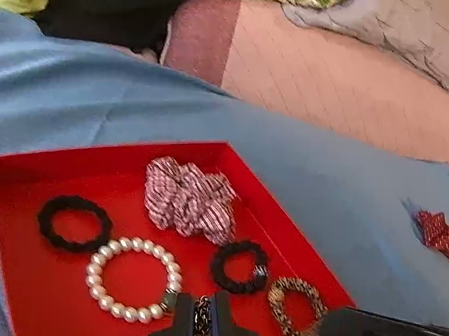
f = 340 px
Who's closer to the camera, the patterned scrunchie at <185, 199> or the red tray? The red tray
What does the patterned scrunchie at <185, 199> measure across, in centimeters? 7.5 centimeters
